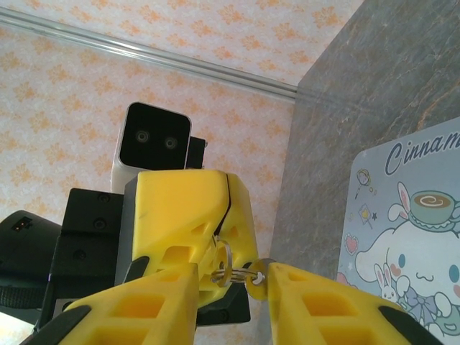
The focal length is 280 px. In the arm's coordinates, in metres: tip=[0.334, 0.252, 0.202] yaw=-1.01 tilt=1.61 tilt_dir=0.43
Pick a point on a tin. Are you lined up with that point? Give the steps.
Tin: pixel (258, 285)
Spot straight below the gripper: (234, 275)
Gap right in the image ≈ -0.008 m (measured in the arm's xy plane; from this camera angle, the point appears right of the landing spot)
Gap up in the image ≈ 0.006 m (measured in the arm's xy plane; from this camera angle, the point appears below the landing spot)
Image right, in the arm's axes = (cos(yaw), sin(yaw)) = (cos(-1.01), sin(-1.01)) = (0.532, -0.847)
Image up, in the arm's axes = (-sin(yaw), cos(yaw)) = (0.847, 0.532)
Move = gap right × image right + gap up × image up = -0.008 × (0.532, -0.847) + 0.006 × (0.847, 0.532) = (0.001, 0.010) m
Target = tip + move = (0.334, 0.252) + (0.001, 0.010) = (0.335, 0.262) m
Distance to move = √(0.001² + 0.010²) = 0.010 m
Lined up (within 0.02 m)? 0.010 < 0.02, so yes
